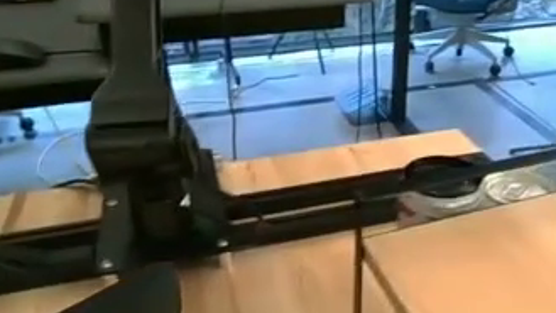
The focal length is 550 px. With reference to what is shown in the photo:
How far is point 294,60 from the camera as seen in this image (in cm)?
355.1

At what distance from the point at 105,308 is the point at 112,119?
1.368ft

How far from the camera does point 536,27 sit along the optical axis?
3.630m

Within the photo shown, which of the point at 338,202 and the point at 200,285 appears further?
the point at 338,202

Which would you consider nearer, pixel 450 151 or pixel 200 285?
pixel 200 285

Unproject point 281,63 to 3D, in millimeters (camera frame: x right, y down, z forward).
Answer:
(33, -578, 3502)

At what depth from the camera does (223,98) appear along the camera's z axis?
3056 mm

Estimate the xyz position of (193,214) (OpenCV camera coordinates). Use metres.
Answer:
(-0.081, 0.057, 0.548)

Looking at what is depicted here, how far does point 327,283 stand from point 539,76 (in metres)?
3.048

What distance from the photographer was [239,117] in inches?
111.89

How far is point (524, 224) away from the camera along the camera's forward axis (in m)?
0.323

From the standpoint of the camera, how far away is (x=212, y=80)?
328.6 centimetres

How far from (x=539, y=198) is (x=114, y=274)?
0.379 m

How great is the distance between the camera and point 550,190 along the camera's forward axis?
358mm

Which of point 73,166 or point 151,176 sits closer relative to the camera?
point 151,176

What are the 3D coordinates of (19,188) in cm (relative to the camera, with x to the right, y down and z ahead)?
(-106.0, 13.8, 240.5)

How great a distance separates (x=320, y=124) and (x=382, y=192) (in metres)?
2.124

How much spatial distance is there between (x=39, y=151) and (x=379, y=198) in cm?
243.5

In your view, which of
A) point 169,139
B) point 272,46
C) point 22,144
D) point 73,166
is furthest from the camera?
point 272,46

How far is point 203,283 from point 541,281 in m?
0.330

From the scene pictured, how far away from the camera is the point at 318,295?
49.6 cm

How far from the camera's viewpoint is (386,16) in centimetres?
334.2

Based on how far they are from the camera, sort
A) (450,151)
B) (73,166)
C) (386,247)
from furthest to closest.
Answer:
(73,166)
(450,151)
(386,247)
